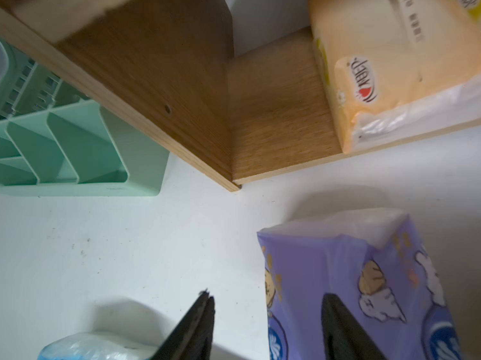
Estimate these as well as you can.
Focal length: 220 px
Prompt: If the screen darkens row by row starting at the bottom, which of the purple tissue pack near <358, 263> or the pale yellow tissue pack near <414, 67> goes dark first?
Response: The purple tissue pack

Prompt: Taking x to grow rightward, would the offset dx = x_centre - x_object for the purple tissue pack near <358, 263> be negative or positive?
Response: Negative

